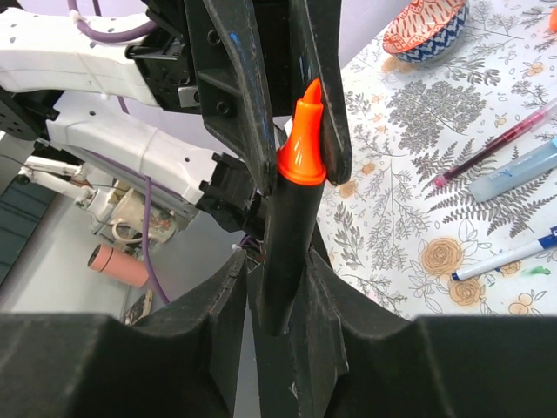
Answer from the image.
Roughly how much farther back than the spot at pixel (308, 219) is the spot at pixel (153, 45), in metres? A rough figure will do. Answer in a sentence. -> It's 0.15 m deeper.
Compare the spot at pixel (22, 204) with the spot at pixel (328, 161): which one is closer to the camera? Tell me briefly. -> Closer: the spot at pixel (328, 161)
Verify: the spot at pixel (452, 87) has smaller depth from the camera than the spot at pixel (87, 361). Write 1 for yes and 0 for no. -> 0
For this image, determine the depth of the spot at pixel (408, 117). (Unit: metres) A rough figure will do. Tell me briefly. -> Maybe 0.46 m.
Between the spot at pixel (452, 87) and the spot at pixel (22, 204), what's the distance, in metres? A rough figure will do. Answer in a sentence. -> It comes to 2.68 m.
